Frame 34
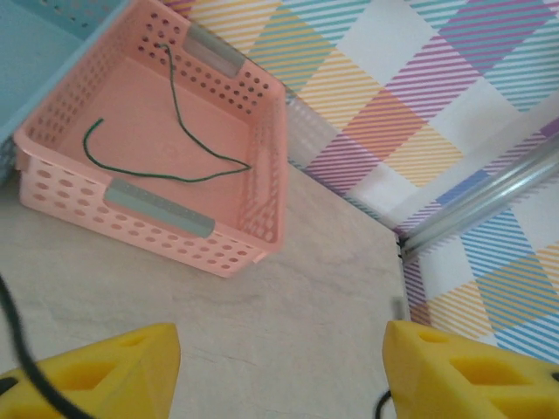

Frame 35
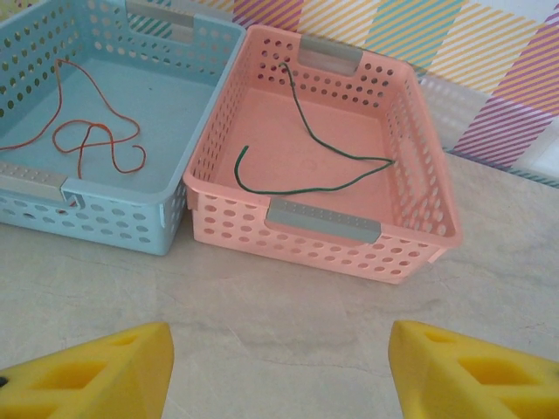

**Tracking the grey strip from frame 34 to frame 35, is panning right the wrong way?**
No

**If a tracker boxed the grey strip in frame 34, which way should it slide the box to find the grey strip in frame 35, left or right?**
Right

